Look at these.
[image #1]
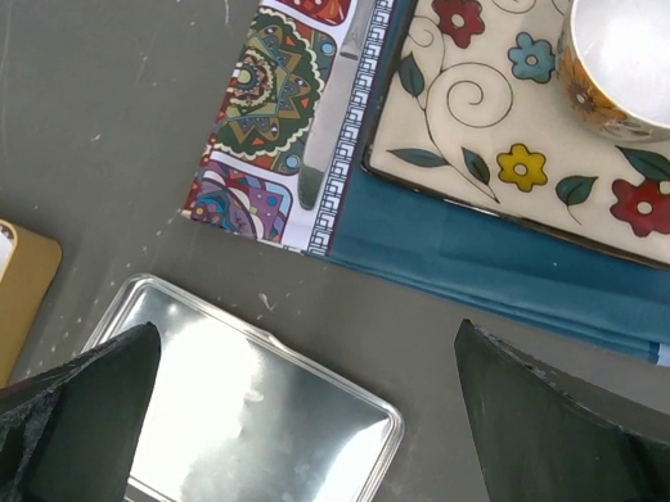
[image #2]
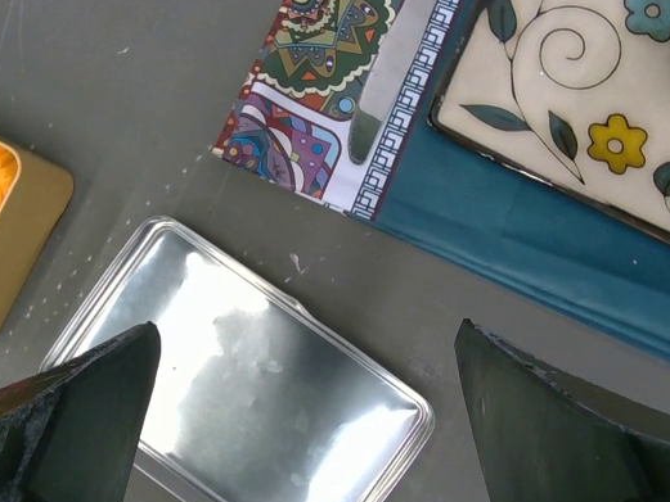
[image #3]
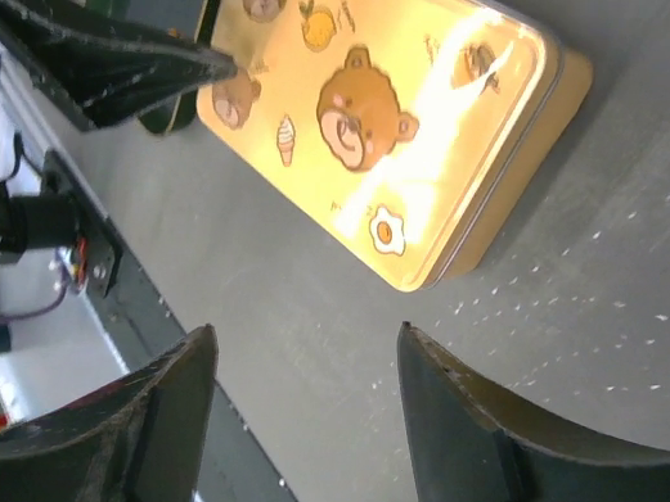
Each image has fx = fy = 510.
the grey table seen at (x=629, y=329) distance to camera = 8 inches
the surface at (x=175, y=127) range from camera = 16 inches
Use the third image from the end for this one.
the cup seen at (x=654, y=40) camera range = 13 inches
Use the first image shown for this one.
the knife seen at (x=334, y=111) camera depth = 13 inches
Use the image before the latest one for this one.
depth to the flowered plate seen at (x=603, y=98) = 11 inches
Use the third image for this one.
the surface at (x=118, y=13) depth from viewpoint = 18 inches
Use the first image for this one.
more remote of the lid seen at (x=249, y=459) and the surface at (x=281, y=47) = the surface at (x=281, y=47)
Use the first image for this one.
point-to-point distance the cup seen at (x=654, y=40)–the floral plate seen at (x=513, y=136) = 4 inches
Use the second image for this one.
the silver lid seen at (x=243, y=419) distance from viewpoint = 11 inches
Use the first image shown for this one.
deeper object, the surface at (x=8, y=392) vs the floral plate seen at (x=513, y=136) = the floral plate seen at (x=513, y=136)
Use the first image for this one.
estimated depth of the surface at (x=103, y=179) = 13 inches
